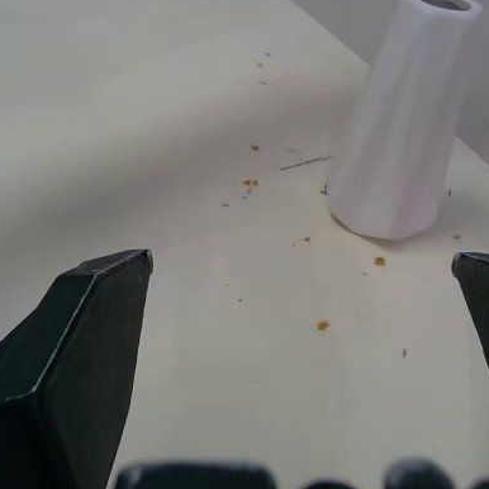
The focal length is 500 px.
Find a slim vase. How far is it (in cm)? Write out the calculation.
Location: (404, 115)
Opposite edges: (358, 102), (456, 124)
Size in pixels = sqrt((456 - 358)^2 + (124 - 102)^2) = 100 px
Real size: about 5.8 cm
Depth = focal length * real size / size in pixels = 500 * 5.8 / 100 = 29.0 cm
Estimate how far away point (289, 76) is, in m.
0.494
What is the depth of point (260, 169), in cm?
37.7
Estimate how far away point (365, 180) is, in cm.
31.0
